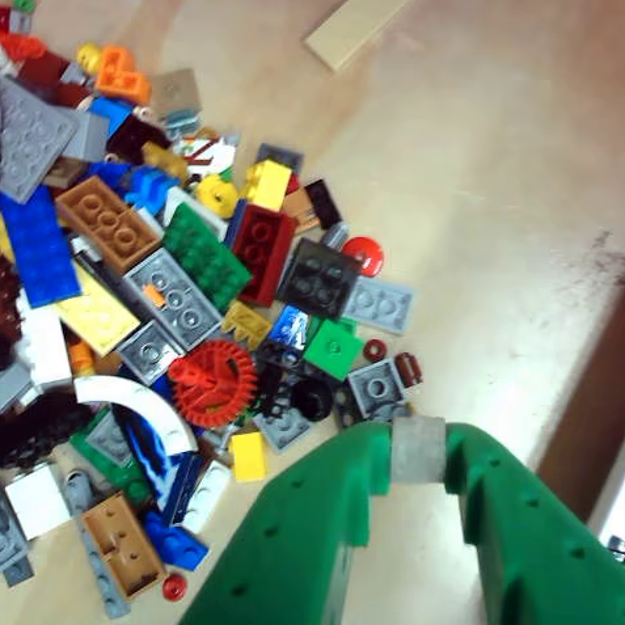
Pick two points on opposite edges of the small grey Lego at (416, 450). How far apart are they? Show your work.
Physical size ≈ 1.4 cm
Opposite edges: (392, 450), (446, 450)
Apparent size = 446 - 392 = 54 px
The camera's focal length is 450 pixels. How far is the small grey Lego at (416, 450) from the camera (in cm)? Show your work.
Depth = focal length * physical size / apparent size = 450 * 1.4 / 54 = 11.7 cm
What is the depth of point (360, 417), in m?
0.18
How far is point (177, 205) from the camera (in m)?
0.18
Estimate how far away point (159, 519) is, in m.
0.17
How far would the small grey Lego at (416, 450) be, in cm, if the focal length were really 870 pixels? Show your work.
Depth = focal length * physical size / apparent size = 870 * 1.4 / 54 = 22.6 cm
